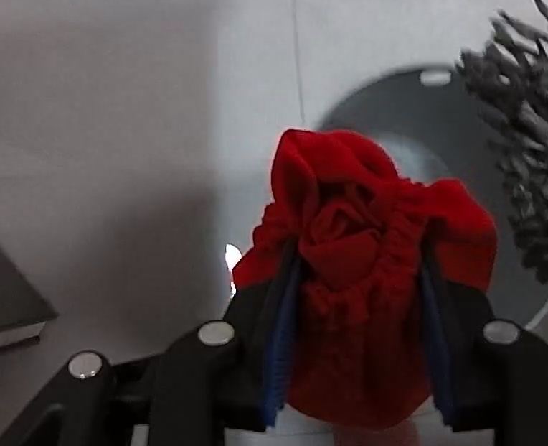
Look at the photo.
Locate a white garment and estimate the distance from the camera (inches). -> I don't see a white garment.
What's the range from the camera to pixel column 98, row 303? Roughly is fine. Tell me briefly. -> That's 22 inches.
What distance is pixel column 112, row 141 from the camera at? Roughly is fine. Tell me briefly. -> 22 inches or so.
